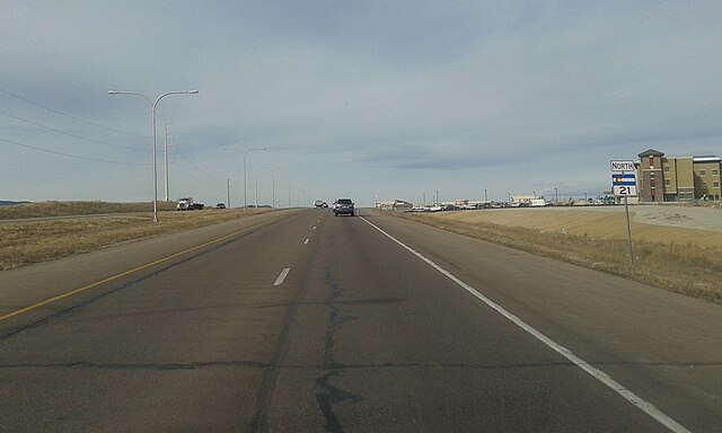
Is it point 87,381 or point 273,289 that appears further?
point 273,289

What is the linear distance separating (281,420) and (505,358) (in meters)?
3.22

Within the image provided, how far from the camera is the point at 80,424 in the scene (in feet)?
18.0

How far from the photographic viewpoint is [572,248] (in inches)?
1125

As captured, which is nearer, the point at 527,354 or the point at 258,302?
the point at 527,354

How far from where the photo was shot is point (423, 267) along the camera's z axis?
58.0 feet

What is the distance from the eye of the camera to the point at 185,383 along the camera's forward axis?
21.9 ft

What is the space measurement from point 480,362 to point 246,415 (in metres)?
2.99

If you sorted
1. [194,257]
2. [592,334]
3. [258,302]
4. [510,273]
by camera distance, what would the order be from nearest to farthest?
[592,334] < [258,302] < [510,273] < [194,257]

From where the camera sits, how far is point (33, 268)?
19000 mm

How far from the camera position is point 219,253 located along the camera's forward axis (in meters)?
23.0

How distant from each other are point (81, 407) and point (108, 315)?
16.3 feet

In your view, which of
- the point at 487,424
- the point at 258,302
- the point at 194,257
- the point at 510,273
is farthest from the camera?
the point at 194,257

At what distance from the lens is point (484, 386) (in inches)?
255

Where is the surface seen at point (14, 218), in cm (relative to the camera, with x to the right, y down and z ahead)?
(-4015, 20, 7288)

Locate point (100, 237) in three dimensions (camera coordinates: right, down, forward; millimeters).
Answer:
(-13692, 1099, 33156)

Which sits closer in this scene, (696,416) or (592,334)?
(696,416)

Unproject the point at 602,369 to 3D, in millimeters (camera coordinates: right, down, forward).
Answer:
(2749, 1736, 7152)

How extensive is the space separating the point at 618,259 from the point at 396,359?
54.3ft

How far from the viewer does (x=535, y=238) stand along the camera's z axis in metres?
36.4

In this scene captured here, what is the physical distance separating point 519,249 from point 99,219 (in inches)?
2013

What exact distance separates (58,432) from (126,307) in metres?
6.30

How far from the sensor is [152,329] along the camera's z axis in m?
9.41
